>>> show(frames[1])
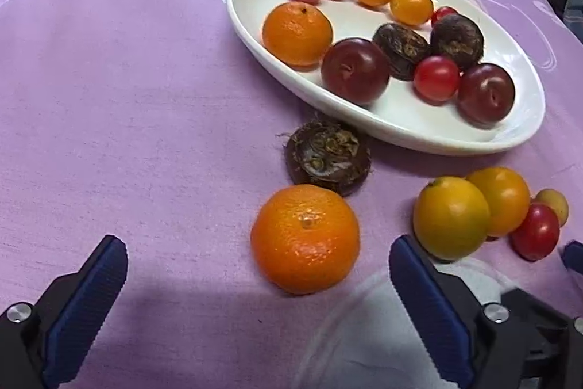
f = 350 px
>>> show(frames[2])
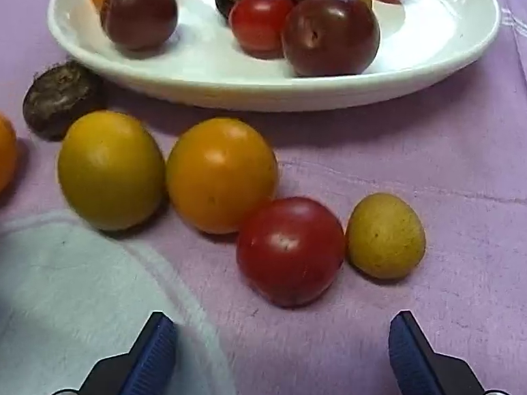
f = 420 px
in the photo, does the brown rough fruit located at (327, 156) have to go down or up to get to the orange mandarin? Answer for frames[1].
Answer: down
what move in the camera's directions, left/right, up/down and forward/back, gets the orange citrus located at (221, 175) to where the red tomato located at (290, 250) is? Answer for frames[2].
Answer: 20 millimetres right / 21 millimetres down / 9 millimetres back
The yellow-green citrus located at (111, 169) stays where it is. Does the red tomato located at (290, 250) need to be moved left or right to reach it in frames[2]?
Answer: left
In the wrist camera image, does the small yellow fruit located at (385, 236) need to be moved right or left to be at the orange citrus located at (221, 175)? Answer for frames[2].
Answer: left
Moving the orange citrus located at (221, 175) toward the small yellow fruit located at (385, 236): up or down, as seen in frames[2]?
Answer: down
